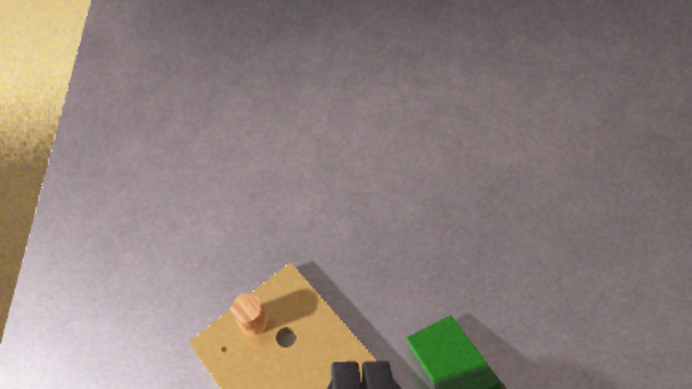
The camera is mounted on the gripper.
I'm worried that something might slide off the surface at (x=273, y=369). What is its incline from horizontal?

0 degrees.

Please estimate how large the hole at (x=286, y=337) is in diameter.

2 cm.

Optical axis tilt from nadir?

31 degrees.

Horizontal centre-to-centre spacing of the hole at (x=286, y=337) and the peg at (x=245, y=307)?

3 cm.

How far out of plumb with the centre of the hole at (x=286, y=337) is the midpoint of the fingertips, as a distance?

15 cm.

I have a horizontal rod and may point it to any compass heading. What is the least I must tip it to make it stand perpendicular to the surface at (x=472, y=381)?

74 degrees.

